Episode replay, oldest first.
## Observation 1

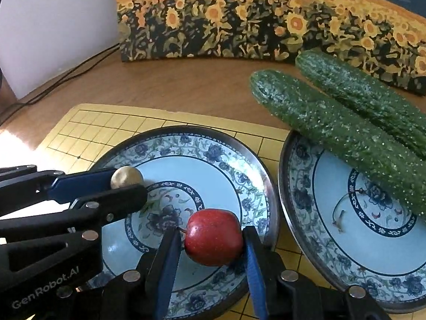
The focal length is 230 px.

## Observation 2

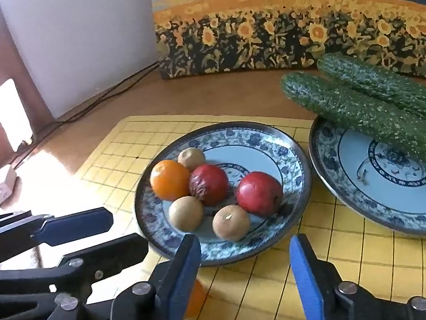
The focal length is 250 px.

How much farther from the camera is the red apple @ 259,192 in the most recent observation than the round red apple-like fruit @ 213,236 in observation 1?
2.4 in
